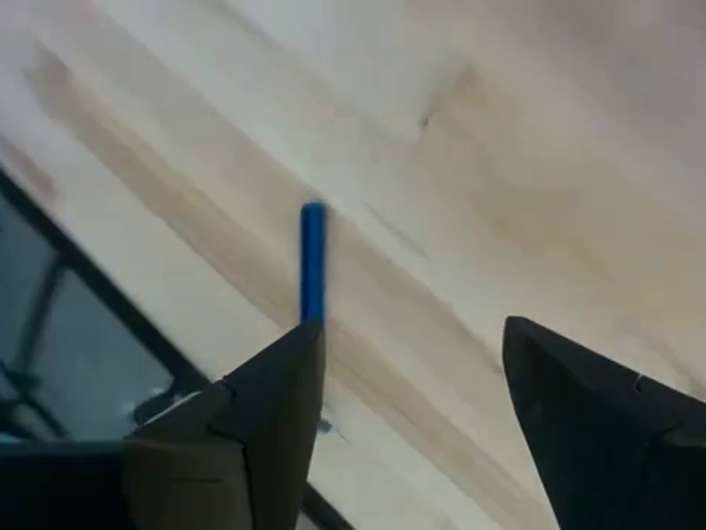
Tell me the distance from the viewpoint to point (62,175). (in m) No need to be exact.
0.33 m
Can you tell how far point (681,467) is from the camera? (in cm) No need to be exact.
5 cm
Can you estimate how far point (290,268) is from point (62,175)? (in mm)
185 mm
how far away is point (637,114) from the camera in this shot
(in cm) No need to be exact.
17 cm
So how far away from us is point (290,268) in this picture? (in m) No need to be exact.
0.25 m
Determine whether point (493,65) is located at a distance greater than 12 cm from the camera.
yes
